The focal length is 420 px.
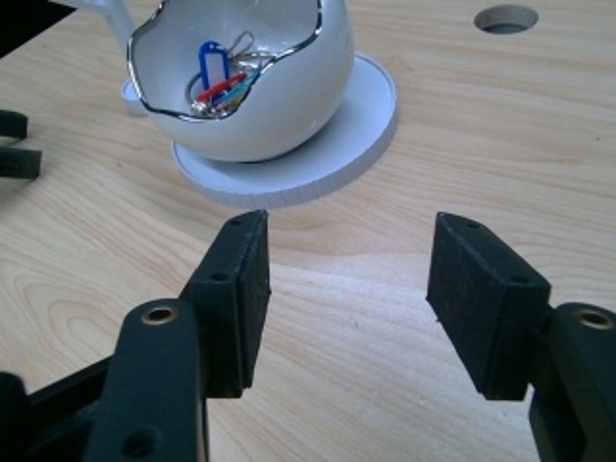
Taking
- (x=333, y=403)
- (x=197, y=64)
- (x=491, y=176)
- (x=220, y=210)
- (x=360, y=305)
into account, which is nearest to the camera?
(x=333, y=403)

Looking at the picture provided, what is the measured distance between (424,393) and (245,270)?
136 mm

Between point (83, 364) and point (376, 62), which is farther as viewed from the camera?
point (376, 62)

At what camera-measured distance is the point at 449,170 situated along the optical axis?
0.256 metres

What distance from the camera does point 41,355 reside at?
23.9cm

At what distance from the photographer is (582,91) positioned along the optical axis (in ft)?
0.897

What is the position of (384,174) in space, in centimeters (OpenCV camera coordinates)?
(4.9, -3.6, 26.6)

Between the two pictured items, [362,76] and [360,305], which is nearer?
[360,305]

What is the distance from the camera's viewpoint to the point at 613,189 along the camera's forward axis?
223mm

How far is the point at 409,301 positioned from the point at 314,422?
2.89 inches

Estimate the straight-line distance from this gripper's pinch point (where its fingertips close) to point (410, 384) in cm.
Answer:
10.2

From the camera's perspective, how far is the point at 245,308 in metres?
0.078

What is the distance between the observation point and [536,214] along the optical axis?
0.734 ft

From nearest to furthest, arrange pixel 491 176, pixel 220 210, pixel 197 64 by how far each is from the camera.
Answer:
1. pixel 491 176
2. pixel 220 210
3. pixel 197 64

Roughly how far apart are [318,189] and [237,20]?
140 mm

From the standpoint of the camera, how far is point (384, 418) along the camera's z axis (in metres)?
0.180

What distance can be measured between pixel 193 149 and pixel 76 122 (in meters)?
0.209

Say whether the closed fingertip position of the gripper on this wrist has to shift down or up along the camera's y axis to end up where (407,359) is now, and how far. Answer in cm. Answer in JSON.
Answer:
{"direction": "down", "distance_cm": 5.3}

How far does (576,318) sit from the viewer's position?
0.067 m

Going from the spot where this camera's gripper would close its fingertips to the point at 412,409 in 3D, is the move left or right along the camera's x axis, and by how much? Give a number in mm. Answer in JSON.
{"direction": "right", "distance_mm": 34}

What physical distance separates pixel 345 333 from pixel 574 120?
19.9 cm

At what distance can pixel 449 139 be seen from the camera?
0.273 m

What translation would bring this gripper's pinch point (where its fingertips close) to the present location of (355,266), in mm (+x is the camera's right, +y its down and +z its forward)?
(15, 13, 117)

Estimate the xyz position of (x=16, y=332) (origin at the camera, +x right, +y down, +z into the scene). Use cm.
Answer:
(-17.5, 6.1, 25.4)

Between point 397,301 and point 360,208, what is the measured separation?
65mm

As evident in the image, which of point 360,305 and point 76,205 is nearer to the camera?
point 360,305

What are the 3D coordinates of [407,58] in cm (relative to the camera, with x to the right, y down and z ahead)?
(8.1, -14.1, 33.9)
